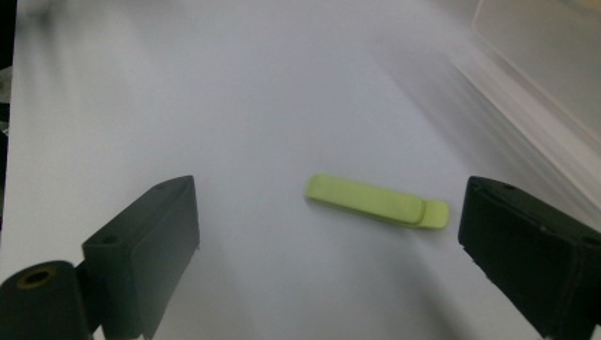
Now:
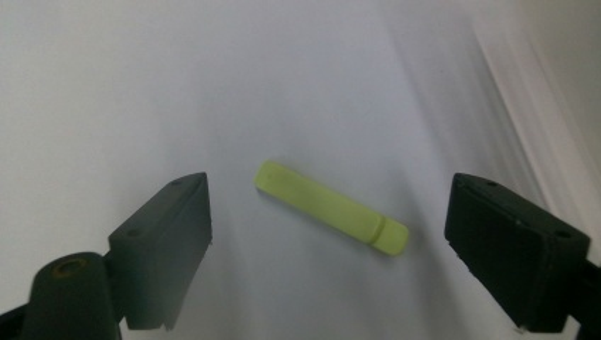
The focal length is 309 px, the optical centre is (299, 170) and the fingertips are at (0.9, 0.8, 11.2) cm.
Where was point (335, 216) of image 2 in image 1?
[381, 205]
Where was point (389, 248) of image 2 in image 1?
[434, 223]
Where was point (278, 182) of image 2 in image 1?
[327, 188]
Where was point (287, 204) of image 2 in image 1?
[334, 208]
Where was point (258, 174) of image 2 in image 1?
[307, 185]
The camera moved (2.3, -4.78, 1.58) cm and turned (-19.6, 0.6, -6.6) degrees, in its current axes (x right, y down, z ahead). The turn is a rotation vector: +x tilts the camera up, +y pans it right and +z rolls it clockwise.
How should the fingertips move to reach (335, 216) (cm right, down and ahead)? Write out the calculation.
Same point in image 1: (381, 205)
Lens distortion: small
Without the rotation = (381, 205) rotated by (19.6, -0.6, 6.6) degrees = (380, 107)
Disparity in y = 107 − 216 = -109 px
Pixels from centre = 107 − 170 = -63 px
Depth = (focal length × move down − pixels from centre × move ahead) / disparity = (309 × (-4.78) − (-63) × 1.58) / (-109) = (-1477.02 − (-99.54)) / (-109) = -1377.48 / (-109) = 12.6 cm
Right of the camera = (x − centre x) × depth / focal length = (335 − 299) × 12.6 / 309 = 1.5 cm
Down from the camera = (y − centre y) × depth / focal length = (216 − 170) × 12.6 / 309 = 1.9 cm
From the fingertips = (right, down, depth) − fingertips = (1.5, 1.9, 12.6) − (0.9, 0.8, 11.2) = (0.6, 1.1, 1.4) cm
Between the fingers? maybe
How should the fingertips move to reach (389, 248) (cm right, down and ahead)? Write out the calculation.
Same point in image 1: (434, 223)
Lens distortion: small
Without the rotation = (434, 223) rotated by (19.6, -0.6, 6.6) degrees = (428, 131)
Disparity in y = 131 − 248 = -117 px
Pixels from centre = 131 − 170 = -39 px
Depth = (focal length × move down − pixels from centre × move ahead) / disparity = (309 × (-4.78) − (-39) × 1.58) / (-117) = (-1477.02 − (-61.62)) / (-117) = -1415.4 / (-117) = 12.1 cm
Right of the camera = (x − centre x) × depth / focal length = (389 − 299) × 12.1 / 309 = 3.5 cm
Down from the camera = (y − centre y) × depth / focal length = (248 − 170) × 12.1 / 309 = 3.1 cm
From the fingertips = (right, down, depth) − fingertips = (3.5, 3.1, 12.1) − (0.9, 0.8, 11.2) = (2.6, 2.3, 0.9) cm
Between the fingers? no
